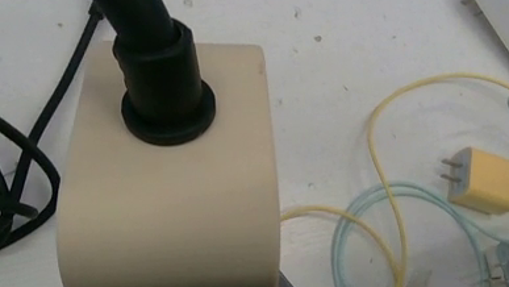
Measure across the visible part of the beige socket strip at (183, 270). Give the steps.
True span ~ 3.0 cm
Edges: (60, 269), (276, 271)
Span in pixels = sqrt((276 - 60)**2 + (271 - 269)**2) = 216 px
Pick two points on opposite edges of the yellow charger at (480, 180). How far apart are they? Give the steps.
True span ~ 4.4 cm
Edges: (472, 208), (489, 152)
Span in pixels = sqrt((489 - 472)**2 + (208 - 152)**2) = 59 px
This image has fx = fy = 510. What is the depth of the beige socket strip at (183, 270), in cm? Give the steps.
Distance from the camera = focal length * true span / span in pixels = 510 * 3.0 / 216 = 7.1 cm
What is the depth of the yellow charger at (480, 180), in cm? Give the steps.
Distance from the camera = focal length * true span / span in pixels = 510 * 4.4 / 59 = 38.0 cm
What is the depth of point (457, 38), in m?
0.45
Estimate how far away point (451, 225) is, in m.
0.40
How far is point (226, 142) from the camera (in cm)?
7.7
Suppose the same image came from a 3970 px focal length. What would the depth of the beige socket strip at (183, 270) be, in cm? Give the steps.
Distance from the camera = focal length * true span / span in pixels = 3970 * 3.0 / 216 = 55.1 cm
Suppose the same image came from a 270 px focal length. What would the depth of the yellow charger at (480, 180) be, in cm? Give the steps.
Distance from the camera = focal length * true span / span in pixels = 270 * 4.4 / 59 = 20.1 cm
